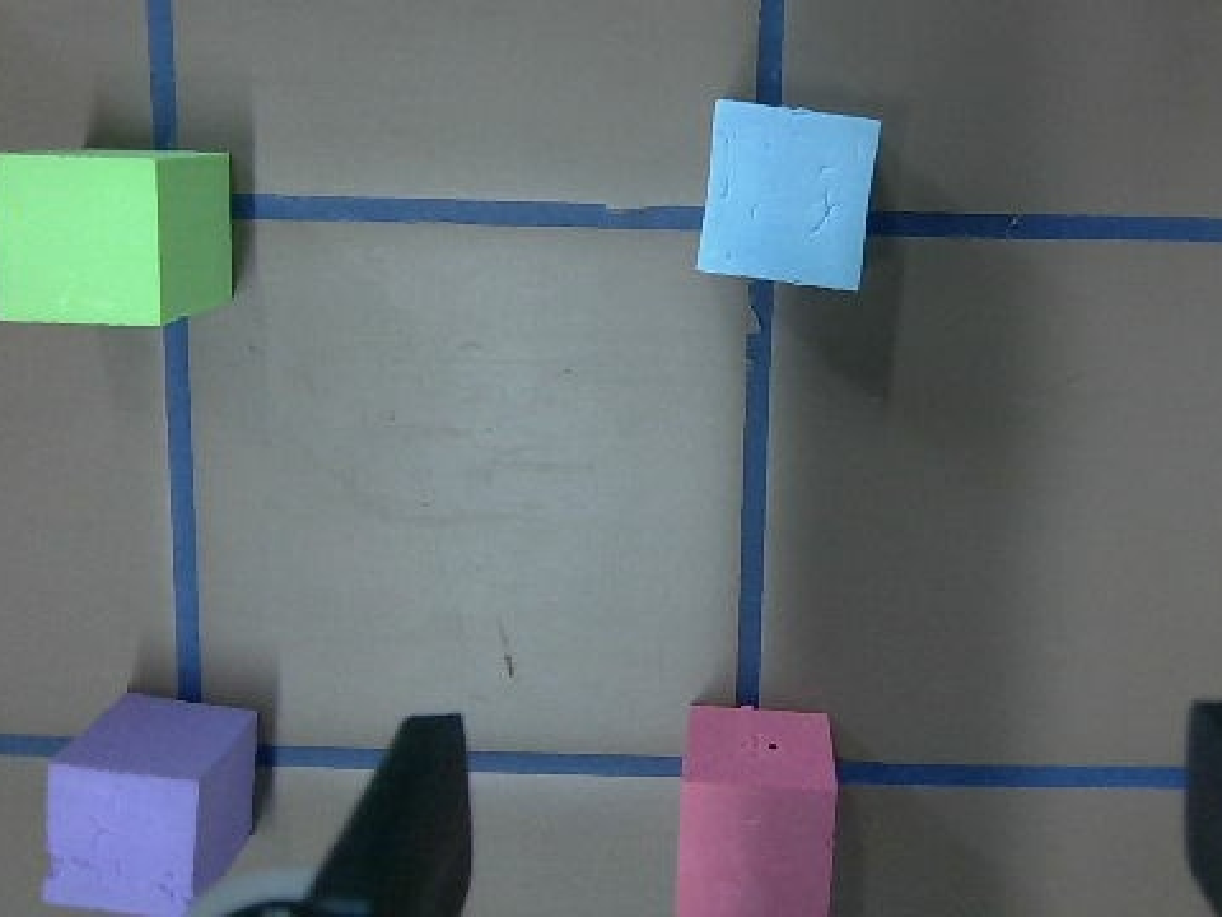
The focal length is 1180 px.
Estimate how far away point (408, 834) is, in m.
0.120
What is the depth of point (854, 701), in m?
0.506
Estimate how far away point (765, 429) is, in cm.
48.8
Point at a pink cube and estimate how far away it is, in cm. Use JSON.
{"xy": [757, 775], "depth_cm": 45.5}
